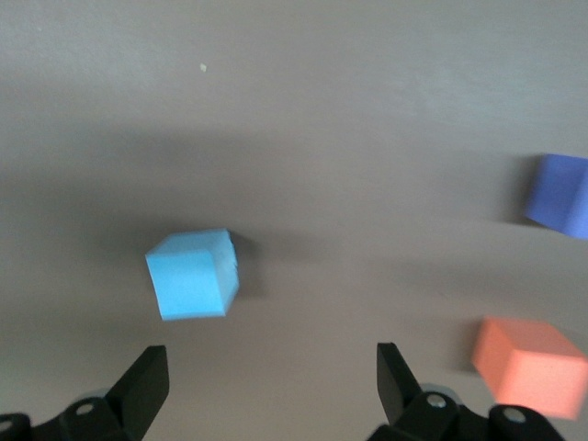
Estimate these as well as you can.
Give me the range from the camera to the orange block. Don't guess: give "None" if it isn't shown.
approx. 304 mm

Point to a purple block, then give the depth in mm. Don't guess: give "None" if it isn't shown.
(560, 194), 283 mm

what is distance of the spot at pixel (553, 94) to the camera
approx. 294 mm

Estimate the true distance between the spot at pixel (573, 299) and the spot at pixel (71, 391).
approx. 562 mm

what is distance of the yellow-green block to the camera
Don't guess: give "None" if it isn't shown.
None

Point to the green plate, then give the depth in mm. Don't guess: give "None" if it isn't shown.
None

